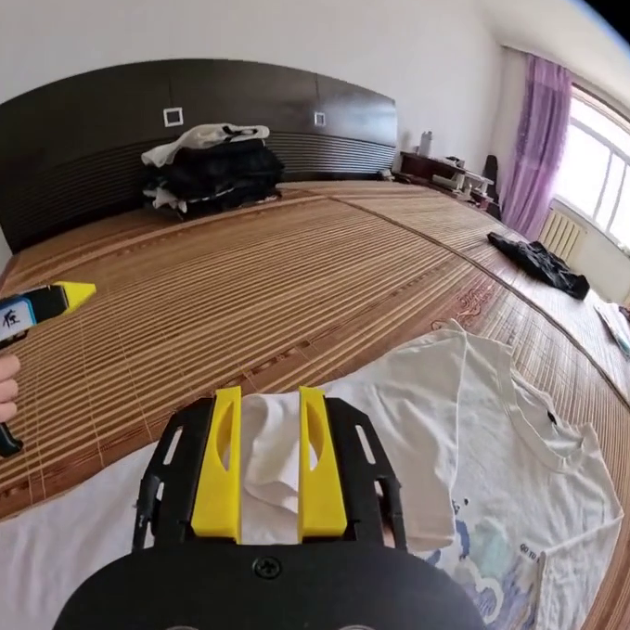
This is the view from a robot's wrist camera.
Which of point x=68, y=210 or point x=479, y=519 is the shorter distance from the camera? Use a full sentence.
Comparing point x=68, y=210 with point x=479, y=519, the nearer to the camera is point x=479, y=519.

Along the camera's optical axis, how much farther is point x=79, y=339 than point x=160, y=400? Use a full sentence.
The difference in camera distance, point x=79, y=339 minus point x=160, y=400, is 46 mm.

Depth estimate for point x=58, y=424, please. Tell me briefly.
The scene depth at point x=58, y=424 is 189 mm.

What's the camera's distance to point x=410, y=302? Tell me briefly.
The range from the camera to point x=410, y=302 is 463 mm.

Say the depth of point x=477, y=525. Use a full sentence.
The distance from the camera to point x=477, y=525 comes out to 183 mm.

